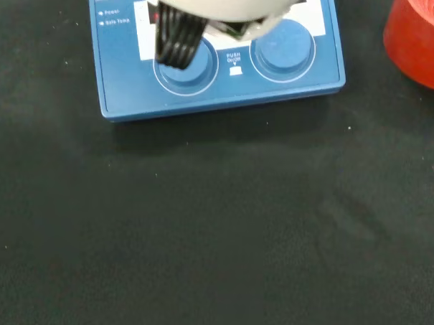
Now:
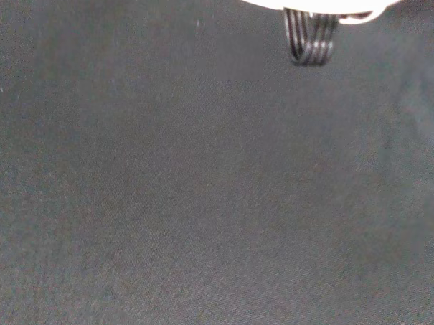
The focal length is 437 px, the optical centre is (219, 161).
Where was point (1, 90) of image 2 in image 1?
[5, 247]
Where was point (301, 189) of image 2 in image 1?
[253, 291]
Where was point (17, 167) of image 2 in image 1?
[16, 309]
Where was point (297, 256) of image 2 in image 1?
out of view
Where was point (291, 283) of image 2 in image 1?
out of view
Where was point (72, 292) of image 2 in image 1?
out of view
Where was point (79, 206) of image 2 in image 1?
out of view
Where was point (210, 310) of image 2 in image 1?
out of view
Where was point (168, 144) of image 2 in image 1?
[139, 270]
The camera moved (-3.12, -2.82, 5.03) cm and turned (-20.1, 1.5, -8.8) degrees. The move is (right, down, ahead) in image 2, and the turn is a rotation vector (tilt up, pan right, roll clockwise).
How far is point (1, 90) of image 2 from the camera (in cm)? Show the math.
Same point in image 1: (5, 247)
Lens distortion: small
Without the rotation = (5, 247) rotated by (20.1, -1.5, 8.8) degrees = (-10, 57)
Disparity in y = 57 - 90 = -33 px
Pixels from centre = 57 - 161 = -104 px
Depth = (focal length * move down - pixels from centre * move ahead) / disparity = (437 * (-2.82) - (-104) * 5.03) / (-33) = (-1232.34 - (-523.12)) / (-33) = -709.22 / (-33) = 21.5 cm
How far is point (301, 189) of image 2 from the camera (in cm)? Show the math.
Same point in image 1: (253, 291)
Lens distortion: small
Without the rotation = (253, 291) rotated by (20.1, -1.5, 8.8) degrees = (232, 137)
Disparity in x = 232 - 301 = -69 px
Pixels from centre = 232 - 219 = 13 px
Depth = (focal length * move right - pixels from centre * move ahead) / disparity = (437 * (-3.12) - 13 * 5.03) / (-69) = (-1363.44 - 65.39) / (-69) = -1428.83 / (-69) = 20.7 cm
